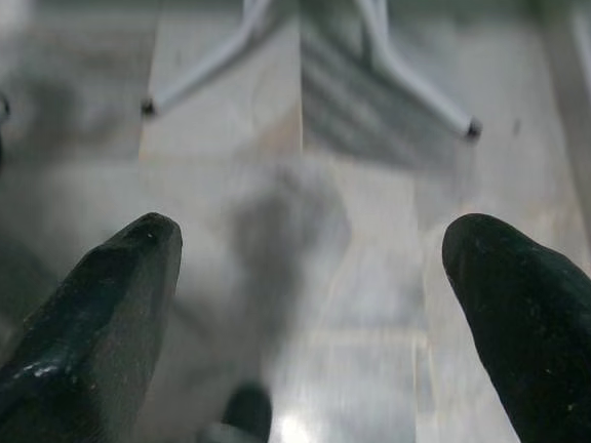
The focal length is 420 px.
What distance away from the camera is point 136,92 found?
2.582 ft

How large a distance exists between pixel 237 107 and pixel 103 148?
0.263 m

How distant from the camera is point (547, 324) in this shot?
66mm

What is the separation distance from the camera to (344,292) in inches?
26.08

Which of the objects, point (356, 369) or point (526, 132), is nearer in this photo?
point (356, 369)

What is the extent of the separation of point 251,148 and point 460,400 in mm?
519

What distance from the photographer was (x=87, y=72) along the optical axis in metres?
0.806

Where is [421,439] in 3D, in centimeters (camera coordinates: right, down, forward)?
(18.1, 31.4, 61.6)

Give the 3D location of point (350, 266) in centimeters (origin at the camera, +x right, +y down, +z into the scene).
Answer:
(8.7, 7.1, 67.6)

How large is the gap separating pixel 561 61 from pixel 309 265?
2.062 ft

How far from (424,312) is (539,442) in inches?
24.31

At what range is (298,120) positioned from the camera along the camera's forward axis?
75.4 centimetres

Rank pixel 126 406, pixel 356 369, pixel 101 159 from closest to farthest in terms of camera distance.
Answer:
pixel 126 406
pixel 356 369
pixel 101 159

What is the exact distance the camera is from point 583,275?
2.73 inches

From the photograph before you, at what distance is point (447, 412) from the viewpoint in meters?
0.626

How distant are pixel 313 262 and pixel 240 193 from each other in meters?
0.169

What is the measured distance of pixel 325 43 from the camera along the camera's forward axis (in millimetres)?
814

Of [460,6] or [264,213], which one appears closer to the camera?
[264,213]

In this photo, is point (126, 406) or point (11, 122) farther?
point (11, 122)

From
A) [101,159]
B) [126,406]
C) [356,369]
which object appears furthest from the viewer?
[101,159]

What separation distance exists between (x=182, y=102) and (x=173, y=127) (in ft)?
0.179

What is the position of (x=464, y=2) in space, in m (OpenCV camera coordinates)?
(0.350, -0.456, 0.859)

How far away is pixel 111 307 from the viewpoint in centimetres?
6.2
